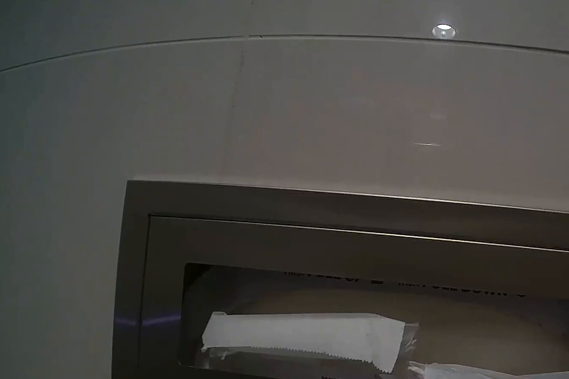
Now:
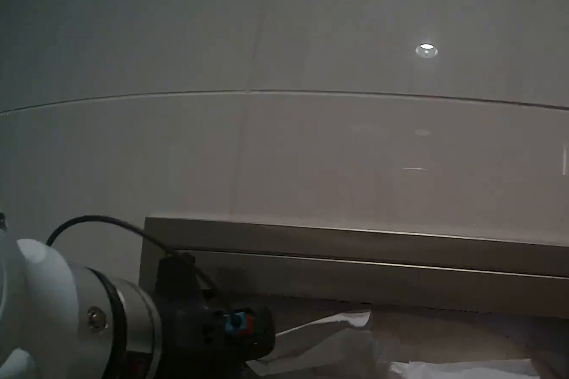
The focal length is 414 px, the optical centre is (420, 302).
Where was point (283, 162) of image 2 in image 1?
[283, 116]
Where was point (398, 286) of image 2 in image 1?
[416, 263]
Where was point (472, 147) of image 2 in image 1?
[506, 101]
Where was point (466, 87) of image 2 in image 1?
[499, 32]
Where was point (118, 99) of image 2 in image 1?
[104, 53]
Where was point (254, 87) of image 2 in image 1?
[252, 32]
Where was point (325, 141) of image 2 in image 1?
[333, 92]
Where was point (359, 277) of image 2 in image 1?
[371, 251]
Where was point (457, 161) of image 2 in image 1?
[487, 117]
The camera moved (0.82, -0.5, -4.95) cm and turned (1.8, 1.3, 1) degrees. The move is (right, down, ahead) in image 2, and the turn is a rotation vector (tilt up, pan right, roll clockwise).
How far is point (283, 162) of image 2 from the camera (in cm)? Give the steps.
In image 1: (283, 116)
Lens distortion: too large to triangulate
Depth by eye ≈ 33.6 cm
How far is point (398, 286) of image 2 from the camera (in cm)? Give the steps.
In image 1: (416, 263)
Lens distortion: small
Without the rotation = (416, 263) rotated by (-1.8, -1.3, -1) degrees = (406, 276)
Parallax in y = 276 - 286 = -10 px
Pixels from centre = 276 - 302 = -26 px
Depth = (focal length * move down - pixels from centre * move ahead) / parallax = (414 * (-0.5) - (-26) * (-4.95)) / (-10) = (-207 - 128.7) / (-10) = -335.7 / (-10) = 33.6 cm
